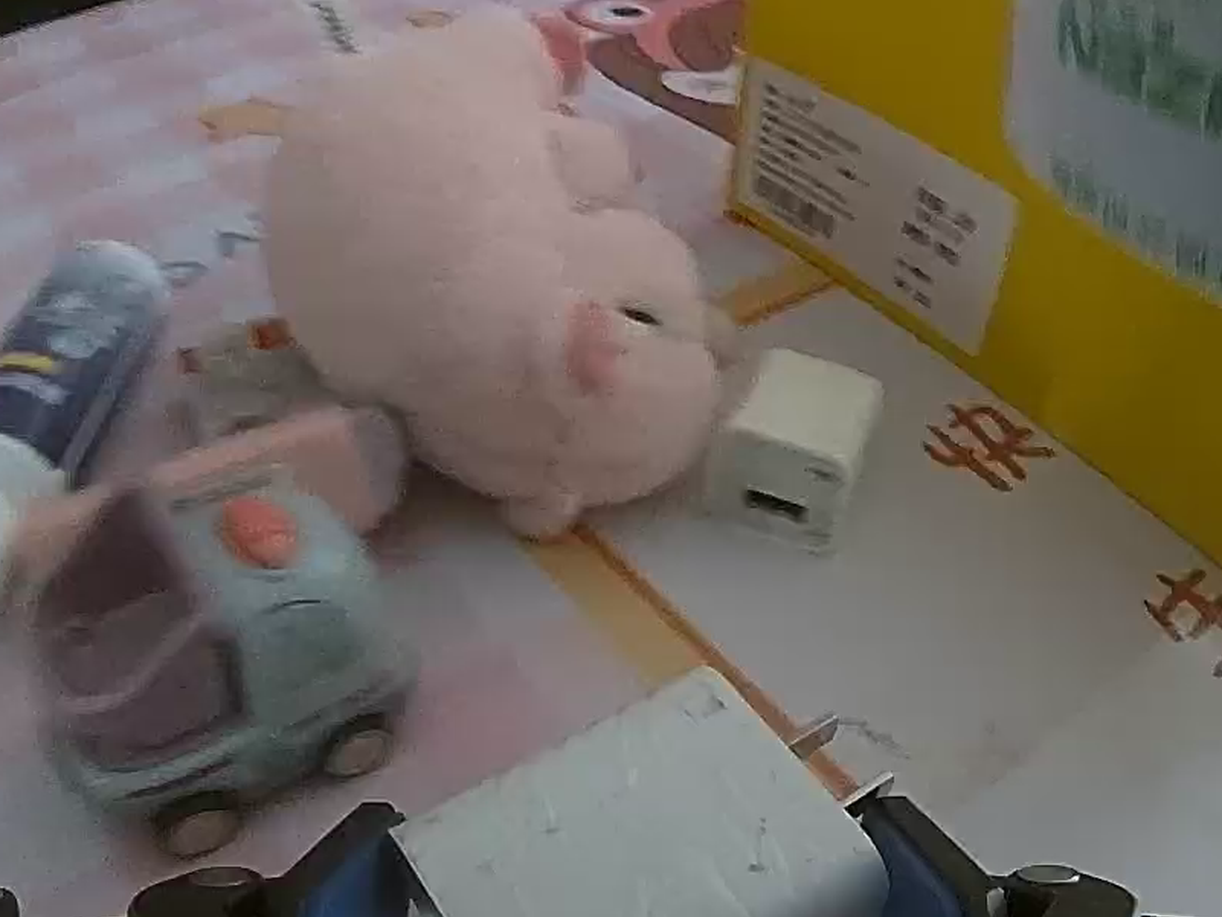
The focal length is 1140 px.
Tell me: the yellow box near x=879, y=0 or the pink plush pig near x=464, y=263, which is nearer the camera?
the pink plush pig
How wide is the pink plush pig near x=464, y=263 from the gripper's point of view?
6.6cm
